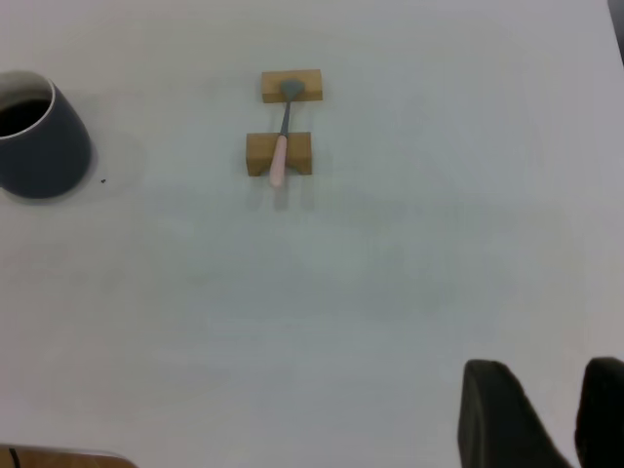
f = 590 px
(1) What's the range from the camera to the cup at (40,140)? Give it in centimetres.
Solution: 49.2 cm or so.
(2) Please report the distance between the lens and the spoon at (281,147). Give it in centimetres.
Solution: Depth: 52.9 cm.
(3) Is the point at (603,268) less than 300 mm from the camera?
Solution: No.
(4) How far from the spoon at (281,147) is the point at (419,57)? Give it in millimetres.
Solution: Close to 200 mm.
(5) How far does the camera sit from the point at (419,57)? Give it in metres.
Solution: It's roughly 0.622 m from the lens.
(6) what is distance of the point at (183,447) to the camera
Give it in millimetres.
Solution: Close to 444 mm.
